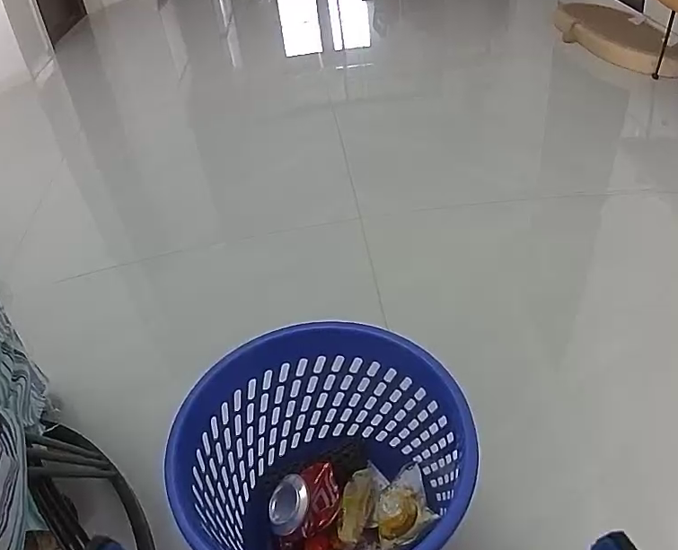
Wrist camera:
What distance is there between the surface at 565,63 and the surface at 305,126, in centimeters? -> around 89.5 centimeters
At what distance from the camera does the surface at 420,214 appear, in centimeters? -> around 105.7 centimeters
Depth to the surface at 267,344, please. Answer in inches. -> around 20.0 inches
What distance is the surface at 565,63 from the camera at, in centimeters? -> around 160.9 centimeters
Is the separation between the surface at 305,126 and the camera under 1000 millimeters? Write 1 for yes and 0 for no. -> 0
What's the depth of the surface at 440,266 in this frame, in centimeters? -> around 94.2 centimeters
